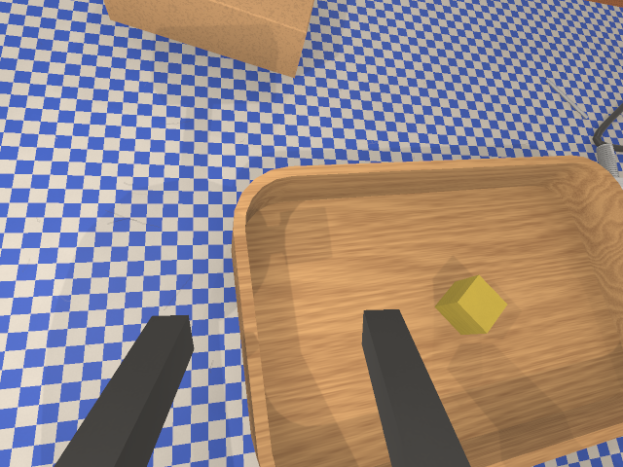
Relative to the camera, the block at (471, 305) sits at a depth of 21.3 cm.
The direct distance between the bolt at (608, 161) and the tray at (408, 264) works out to 21.1 cm.
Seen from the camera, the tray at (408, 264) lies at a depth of 24.0 cm.
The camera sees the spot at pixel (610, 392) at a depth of 24.7 cm.
